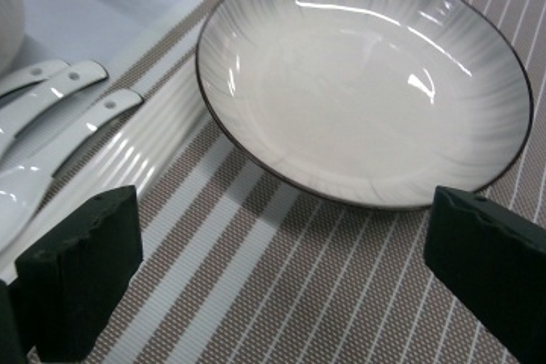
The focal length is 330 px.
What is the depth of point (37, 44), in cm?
22.2
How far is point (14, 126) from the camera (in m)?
0.18
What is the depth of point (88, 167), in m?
0.18
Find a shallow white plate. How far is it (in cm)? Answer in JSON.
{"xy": [367, 93], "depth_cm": 20.9}
